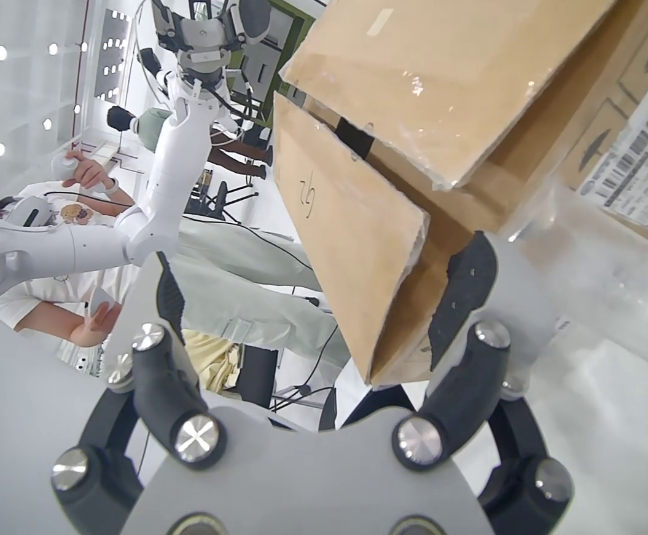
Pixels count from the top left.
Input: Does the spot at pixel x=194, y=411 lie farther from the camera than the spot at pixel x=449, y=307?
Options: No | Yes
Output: No
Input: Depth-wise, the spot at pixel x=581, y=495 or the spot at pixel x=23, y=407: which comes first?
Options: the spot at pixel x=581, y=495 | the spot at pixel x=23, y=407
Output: the spot at pixel x=581, y=495
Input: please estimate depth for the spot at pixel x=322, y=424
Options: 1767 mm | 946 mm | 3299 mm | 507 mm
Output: 946 mm
